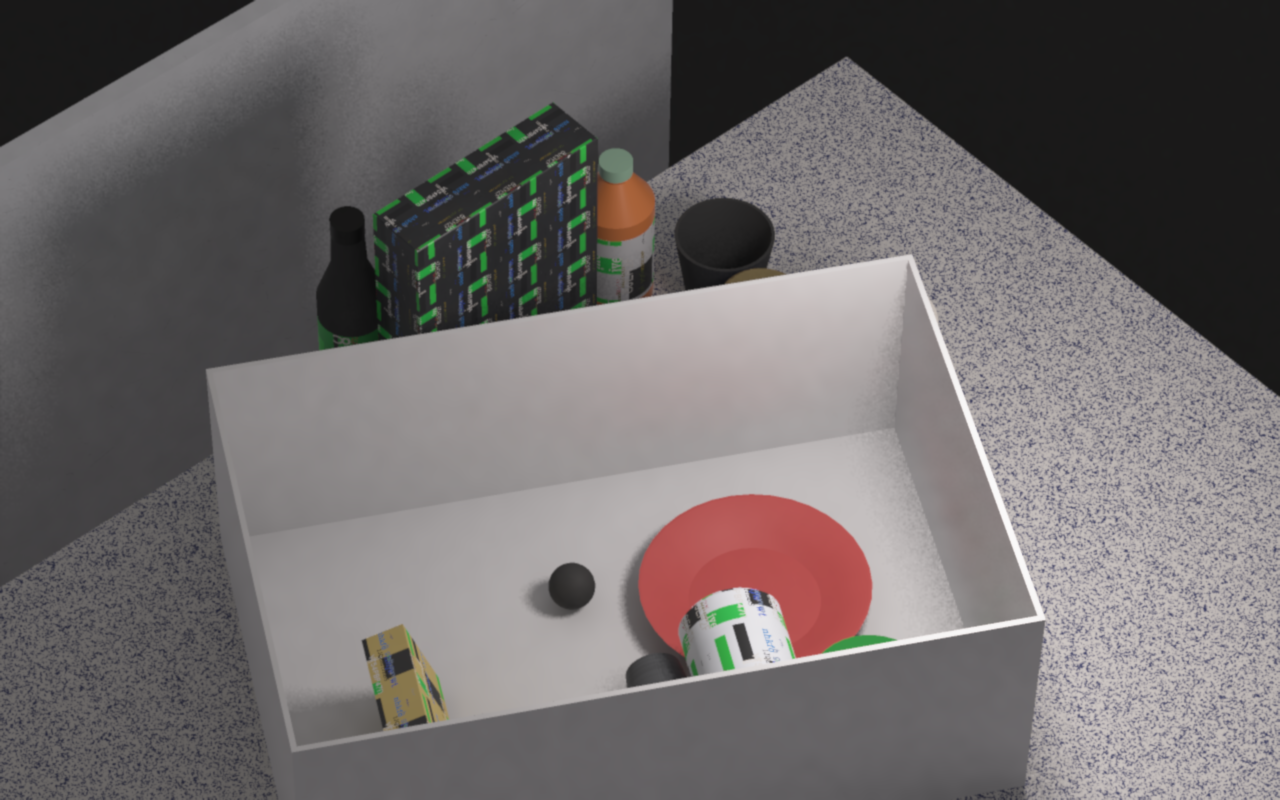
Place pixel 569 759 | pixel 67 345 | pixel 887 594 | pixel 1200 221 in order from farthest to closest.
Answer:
1. pixel 1200 221
2. pixel 67 345
3. pixel 887 594
4. pixel 569 759

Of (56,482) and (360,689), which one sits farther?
(56,482)

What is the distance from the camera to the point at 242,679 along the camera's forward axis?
3.85 metres

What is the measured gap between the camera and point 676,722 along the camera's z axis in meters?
3.61

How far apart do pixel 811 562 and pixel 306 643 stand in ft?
1.43

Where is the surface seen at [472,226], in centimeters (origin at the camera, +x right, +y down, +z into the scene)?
(-14.0, -14.5, 385.1)

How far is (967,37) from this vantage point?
5485mm

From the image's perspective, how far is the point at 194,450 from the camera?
4.46m

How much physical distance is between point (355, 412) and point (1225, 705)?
766 millimetres

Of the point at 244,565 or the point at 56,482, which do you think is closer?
the point at 244,565

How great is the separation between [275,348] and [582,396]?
624 mm

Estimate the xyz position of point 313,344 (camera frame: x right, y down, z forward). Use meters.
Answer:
(-0.318, -0.054, 4.492)

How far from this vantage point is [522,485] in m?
3.98

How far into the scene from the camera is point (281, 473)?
3894 mm

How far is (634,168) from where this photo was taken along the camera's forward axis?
4701 millimetres

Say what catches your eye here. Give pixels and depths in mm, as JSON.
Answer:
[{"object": "cup", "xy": [722, 241], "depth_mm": 4127}, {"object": "bottle", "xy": [624, 230], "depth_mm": 4038}]

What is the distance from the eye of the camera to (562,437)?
3.94 metres

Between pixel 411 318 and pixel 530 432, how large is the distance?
143 millimetres
